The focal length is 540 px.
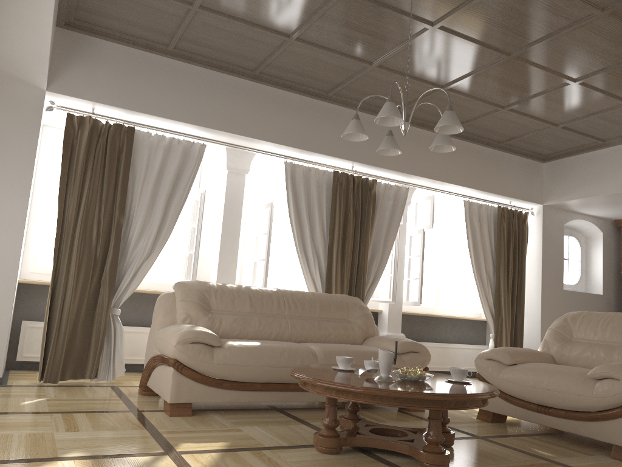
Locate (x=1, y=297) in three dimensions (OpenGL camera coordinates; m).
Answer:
(-2.33, -0.48, -4.05)

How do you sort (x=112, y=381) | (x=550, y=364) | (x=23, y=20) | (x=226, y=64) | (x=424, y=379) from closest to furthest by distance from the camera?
(x=424, y=379), (x=23, y=20), (x=550, y=364), (x=112, y=381), (x=226, y=64)

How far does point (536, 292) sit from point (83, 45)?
19.0 ft

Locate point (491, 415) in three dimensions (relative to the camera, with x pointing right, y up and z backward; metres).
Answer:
(1.36, -1.38, -4.07)

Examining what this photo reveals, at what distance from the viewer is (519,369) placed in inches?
153

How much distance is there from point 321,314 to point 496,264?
2.98m

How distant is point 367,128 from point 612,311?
14.7ft

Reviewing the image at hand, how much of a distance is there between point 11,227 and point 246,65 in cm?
240

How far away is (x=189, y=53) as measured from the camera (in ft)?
15.7

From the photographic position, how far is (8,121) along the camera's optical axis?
164 inches

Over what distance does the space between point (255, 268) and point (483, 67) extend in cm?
295

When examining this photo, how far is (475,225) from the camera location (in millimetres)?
6603

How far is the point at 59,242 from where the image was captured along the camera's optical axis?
14.5ft

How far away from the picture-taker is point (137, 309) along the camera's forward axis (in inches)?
211

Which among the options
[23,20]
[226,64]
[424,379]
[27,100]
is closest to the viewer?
[424,379]

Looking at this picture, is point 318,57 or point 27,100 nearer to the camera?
point 27,100

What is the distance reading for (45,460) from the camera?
91.9 inches

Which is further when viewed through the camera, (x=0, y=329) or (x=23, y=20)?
(x=0, y=329)

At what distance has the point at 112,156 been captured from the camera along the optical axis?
4613 millimetres

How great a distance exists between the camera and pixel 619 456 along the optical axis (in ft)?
10.4

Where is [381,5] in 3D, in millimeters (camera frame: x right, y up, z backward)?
(498, 1602, -3794)

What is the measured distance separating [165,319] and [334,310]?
1458mm

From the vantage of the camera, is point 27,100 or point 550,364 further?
point 27,100
